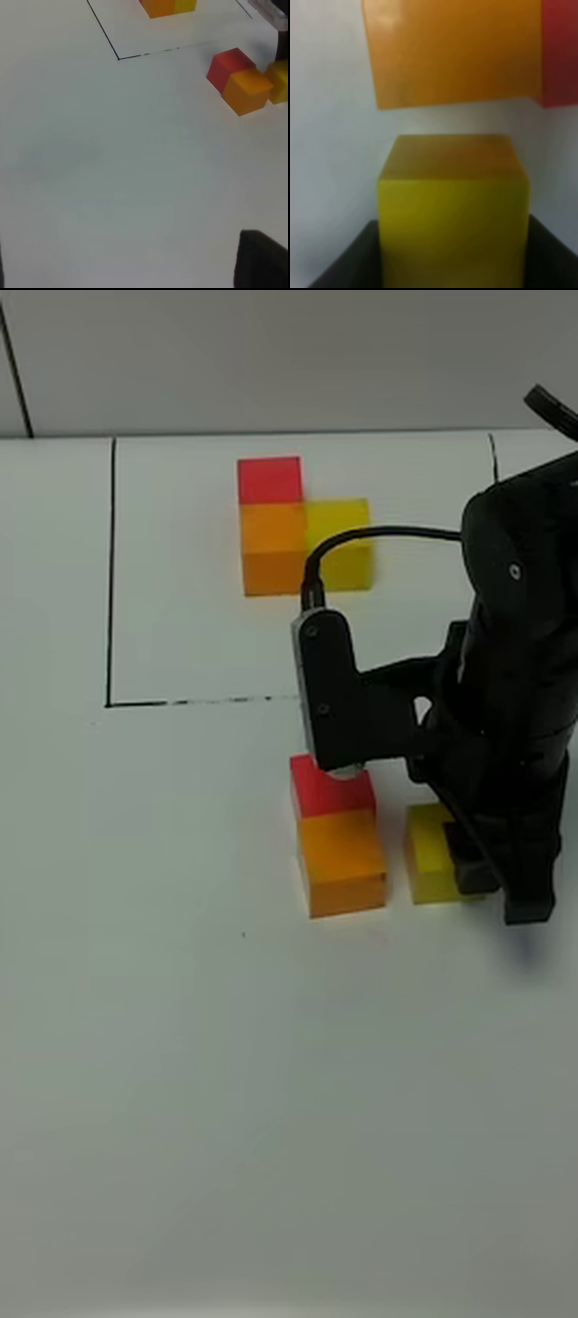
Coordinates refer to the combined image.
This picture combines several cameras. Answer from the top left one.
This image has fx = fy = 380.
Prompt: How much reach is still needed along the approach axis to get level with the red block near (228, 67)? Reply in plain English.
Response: Counting only the direction the gripper points, the red block near (228, 67) is ahead of the jaw tips by 37.4cm.

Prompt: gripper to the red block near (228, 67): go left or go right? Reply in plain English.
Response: With the gripper as reference, the red block near (228, 67) sits to the right.

